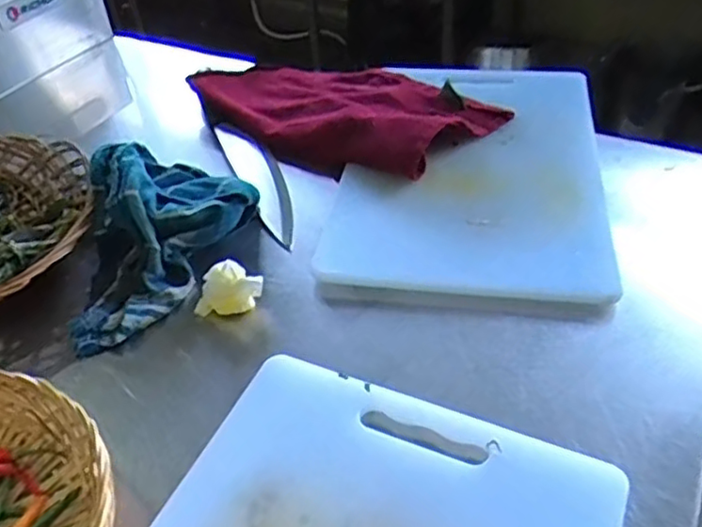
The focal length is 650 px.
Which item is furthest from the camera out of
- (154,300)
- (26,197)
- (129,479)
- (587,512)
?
(26,197)

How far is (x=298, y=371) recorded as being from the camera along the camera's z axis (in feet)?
1.380

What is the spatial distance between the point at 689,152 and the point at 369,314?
42.1 cm

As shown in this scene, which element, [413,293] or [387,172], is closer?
[413,293]

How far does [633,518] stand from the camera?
358 millimetres

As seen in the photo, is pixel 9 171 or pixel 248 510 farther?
pixel 9 171

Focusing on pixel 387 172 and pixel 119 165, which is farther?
pixel 387 172

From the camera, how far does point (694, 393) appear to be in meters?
0.418

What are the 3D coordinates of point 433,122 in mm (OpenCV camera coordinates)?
(71, -121, 563)

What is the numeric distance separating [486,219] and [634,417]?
0.192 m

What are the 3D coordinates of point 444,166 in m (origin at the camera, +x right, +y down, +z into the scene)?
(0.082, -0.085, 0.573)

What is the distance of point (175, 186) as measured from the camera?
529mm

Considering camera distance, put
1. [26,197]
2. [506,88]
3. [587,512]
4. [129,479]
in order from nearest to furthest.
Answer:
[587,512] < [129,479] < [26,197] < [506,88]

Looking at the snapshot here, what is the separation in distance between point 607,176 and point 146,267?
0.630m

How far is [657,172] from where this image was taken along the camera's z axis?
0.780 meters

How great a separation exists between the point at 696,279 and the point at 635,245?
0.104 meters

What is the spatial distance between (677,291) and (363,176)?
749 mm

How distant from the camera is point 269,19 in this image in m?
2.105

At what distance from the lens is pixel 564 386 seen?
42.4cm

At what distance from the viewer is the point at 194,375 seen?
1.457 feet

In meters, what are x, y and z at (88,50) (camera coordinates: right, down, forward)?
(-0.331, -0.269, 0.826)

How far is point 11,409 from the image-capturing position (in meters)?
0.397

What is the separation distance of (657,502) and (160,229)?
37.2 centimetres
